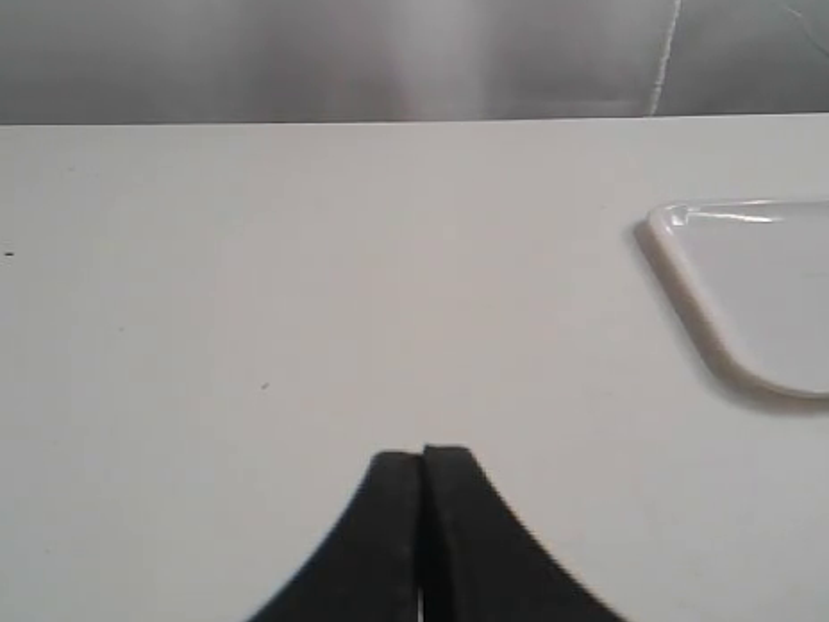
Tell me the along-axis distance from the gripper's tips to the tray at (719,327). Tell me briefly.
That'd be 12.1 in.
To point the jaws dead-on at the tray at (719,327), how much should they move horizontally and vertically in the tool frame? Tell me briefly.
You'd move 5.9 in to the right and 3.5 in down.
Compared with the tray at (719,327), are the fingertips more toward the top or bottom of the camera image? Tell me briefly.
The fingertips are nearer the bottom of the camera image than the tray at (719,327).
